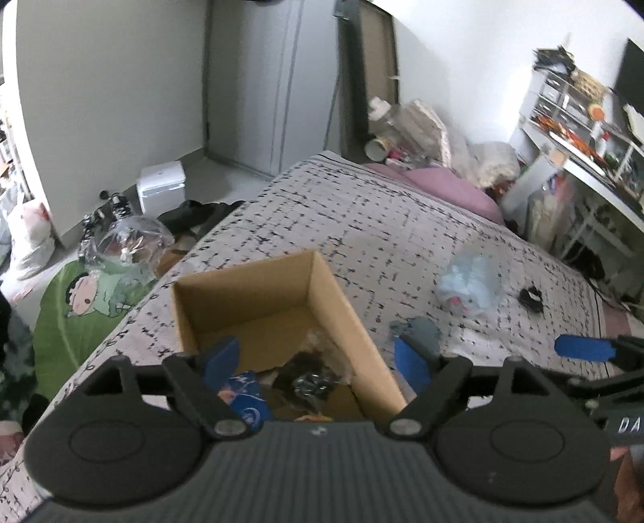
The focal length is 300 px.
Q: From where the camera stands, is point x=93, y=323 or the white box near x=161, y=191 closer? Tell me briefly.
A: It looks like point x=93, y=323 is nearer.
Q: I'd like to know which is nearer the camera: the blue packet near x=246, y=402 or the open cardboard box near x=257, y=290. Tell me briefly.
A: Going with the blue packet.
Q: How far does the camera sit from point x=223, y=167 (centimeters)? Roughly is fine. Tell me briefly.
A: That's 149 centimetres.
